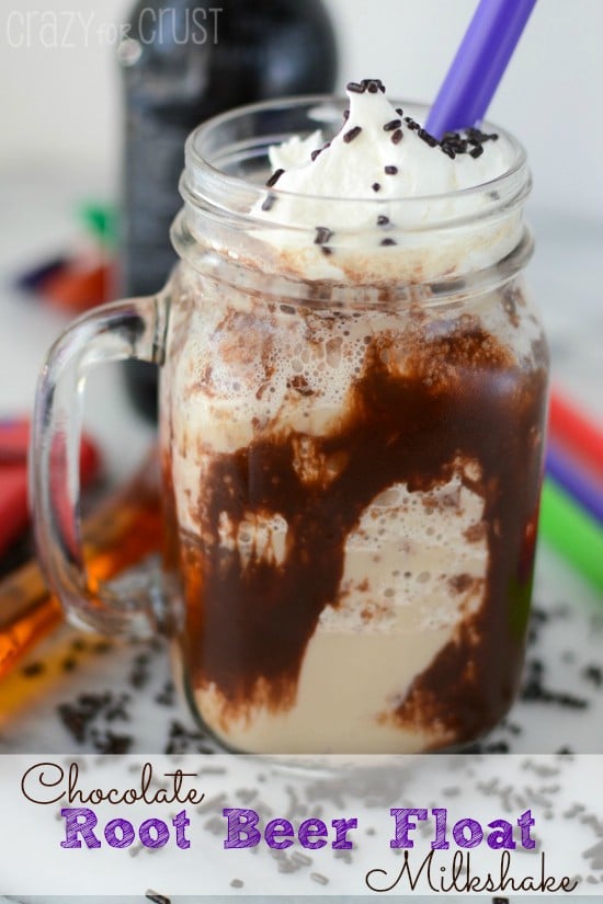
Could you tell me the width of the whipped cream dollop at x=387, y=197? about 53 mm
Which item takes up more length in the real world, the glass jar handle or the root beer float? the root beer float
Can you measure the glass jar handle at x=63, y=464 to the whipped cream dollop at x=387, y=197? about 103 mm
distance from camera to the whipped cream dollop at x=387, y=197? about 366 mm
